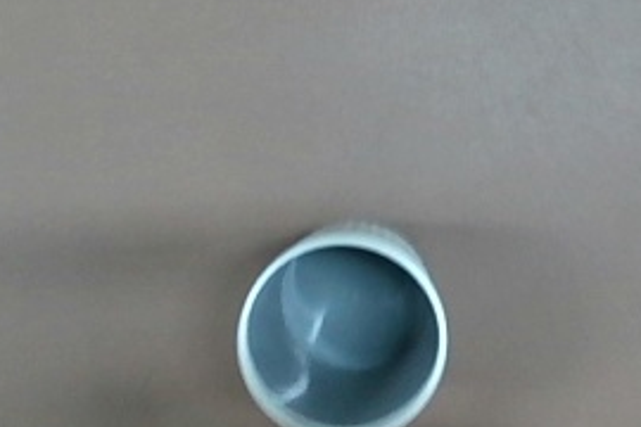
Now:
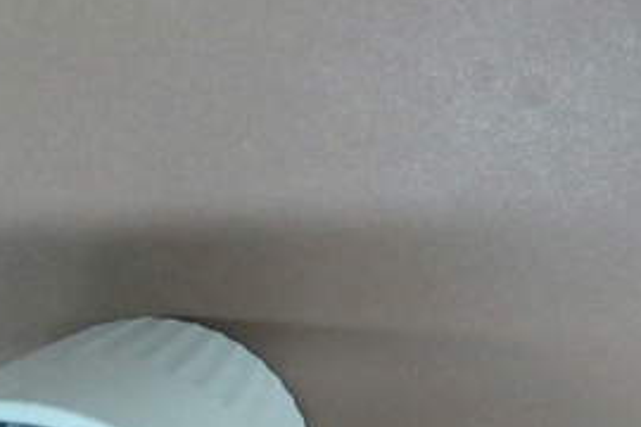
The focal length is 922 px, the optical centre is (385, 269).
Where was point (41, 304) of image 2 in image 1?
[303, 208]
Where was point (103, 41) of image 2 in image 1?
[332, 83]
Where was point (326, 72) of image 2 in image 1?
[437, 95]
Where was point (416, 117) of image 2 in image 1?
[480, 115]
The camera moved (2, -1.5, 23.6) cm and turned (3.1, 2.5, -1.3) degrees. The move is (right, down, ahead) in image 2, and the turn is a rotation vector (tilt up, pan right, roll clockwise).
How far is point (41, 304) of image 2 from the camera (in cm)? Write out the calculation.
In image 1: (303, 208)
Lens distortion: small
With the camera's turn undone = (303, 208) rotated by (-3.1, -2.5, 1.3) degrees = (263, 255)
Shift in x = 263 - 41 = 222 px
Pixels from centre = 263 - 385 = -122 px
Depth = (focal length * move right - pixels from centre * move ahead) / shift = (922 * 2 - (-122) * 23.6) / 222 = (1844 - (-2879.2)) / 222 = 4723.2 / 222 = 21.3 cm
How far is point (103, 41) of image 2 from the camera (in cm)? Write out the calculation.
In image 1: (332, 83)
Lens distortion: small
With the camera's turn undone = (332, 83) rotated by (-3.1, -2.5, 1.3) degrees = (296, 132)
Shift in x = 296 - 103 = 193 px
Pixels from centre = 296 - 385 = -89 px
Depth = (focal length * move right - pixels from centre * move ahead) / shift = (922 * 2 - (-89) * 23.6) / 193 = (1844 - (-2100.4)) / 193 = 3944.4 / 193 = 20.4 cm
